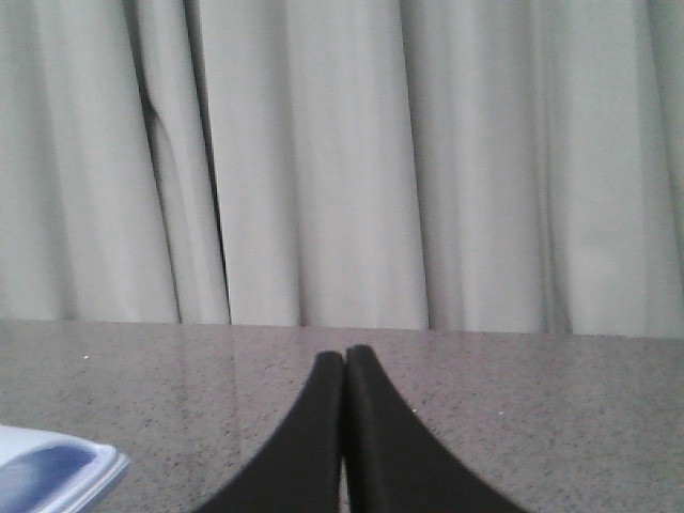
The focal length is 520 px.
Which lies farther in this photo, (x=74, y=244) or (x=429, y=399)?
(x=74, y=244)

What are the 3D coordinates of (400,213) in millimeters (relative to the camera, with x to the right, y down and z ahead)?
(65, -39, 632)

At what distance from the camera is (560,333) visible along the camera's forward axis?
630 mm

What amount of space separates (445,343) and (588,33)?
37.1cm

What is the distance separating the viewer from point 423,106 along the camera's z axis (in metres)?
0.63

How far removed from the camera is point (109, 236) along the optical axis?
72.0 cm

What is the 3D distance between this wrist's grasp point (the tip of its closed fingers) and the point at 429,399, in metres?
0.39

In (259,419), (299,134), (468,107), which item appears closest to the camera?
(259,419)

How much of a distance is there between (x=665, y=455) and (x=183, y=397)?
40.9cm

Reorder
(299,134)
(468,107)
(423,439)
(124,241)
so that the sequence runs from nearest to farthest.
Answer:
(423,439), (468,107), (299,134), (124,241)

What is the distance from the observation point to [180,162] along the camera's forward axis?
670 millimetres

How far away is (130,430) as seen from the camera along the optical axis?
45.5 centimetres

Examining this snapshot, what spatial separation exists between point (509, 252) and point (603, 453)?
10.70 inches

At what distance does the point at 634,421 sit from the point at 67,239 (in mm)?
724

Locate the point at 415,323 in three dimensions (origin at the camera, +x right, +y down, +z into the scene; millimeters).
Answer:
(86, 97, 652)

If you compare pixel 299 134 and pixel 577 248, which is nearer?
pixel 577 248

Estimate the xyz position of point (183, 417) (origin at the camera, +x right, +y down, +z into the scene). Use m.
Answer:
(-0.146, 0.154, 0.471)

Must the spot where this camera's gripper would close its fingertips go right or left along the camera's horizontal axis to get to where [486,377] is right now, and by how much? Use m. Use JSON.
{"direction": "right", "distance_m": 0.138}

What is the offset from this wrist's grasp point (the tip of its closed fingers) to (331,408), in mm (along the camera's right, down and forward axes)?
(-3, -5, -30)

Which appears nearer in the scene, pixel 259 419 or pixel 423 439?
pixel 423 439

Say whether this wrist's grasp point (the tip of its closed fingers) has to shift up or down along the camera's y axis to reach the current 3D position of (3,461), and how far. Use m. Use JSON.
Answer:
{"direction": "down", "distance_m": 0.074}

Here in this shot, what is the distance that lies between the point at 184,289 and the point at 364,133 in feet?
1.06

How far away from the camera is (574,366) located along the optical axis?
535mm

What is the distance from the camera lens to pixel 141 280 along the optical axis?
717mm

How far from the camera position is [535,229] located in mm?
617

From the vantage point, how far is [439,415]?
0.45 metres

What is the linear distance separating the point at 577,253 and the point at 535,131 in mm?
149
